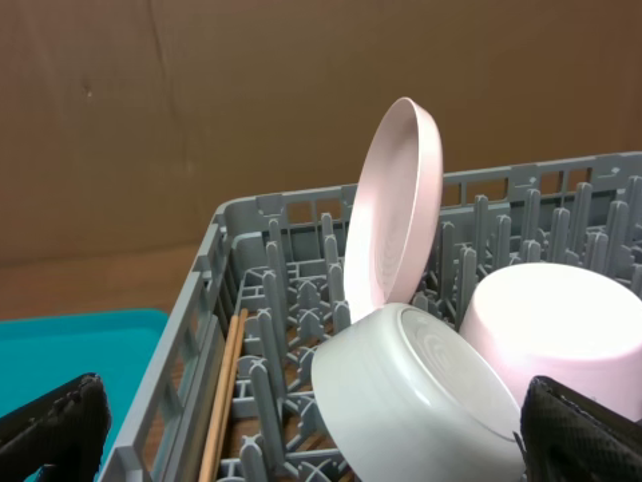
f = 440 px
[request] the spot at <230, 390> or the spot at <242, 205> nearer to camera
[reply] the spot at <230, 390>
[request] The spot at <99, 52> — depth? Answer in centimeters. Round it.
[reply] 51 centimeters
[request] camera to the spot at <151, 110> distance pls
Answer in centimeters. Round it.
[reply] 54 centimeters
